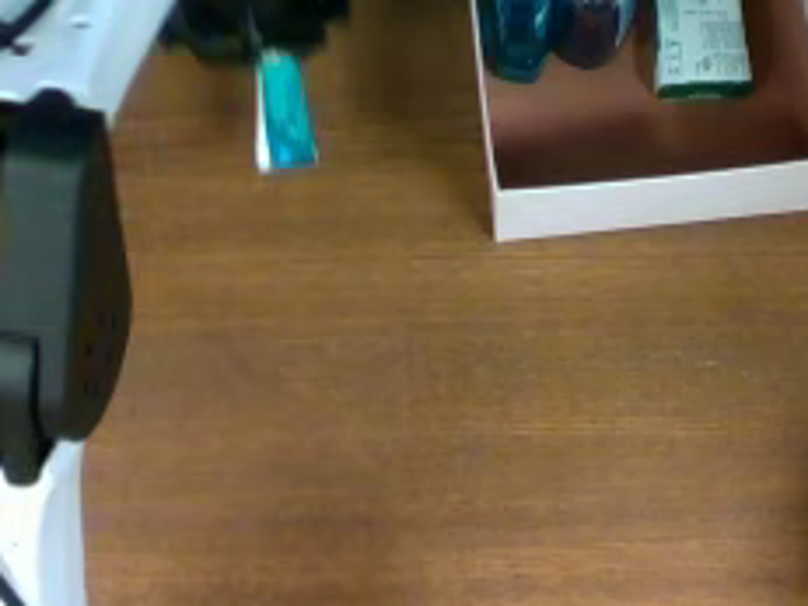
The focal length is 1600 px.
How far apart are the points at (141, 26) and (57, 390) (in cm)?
14.2
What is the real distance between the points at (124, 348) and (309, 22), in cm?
27.8
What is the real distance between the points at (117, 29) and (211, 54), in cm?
26.4
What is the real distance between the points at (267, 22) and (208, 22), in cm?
3.1
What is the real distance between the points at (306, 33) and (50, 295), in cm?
34.4
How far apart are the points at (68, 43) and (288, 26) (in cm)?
28.2
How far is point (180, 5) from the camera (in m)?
0.827
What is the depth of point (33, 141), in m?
0.503
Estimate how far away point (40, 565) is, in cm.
59.6
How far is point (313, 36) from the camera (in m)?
0.840
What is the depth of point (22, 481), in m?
0.547
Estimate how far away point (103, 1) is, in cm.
56.0
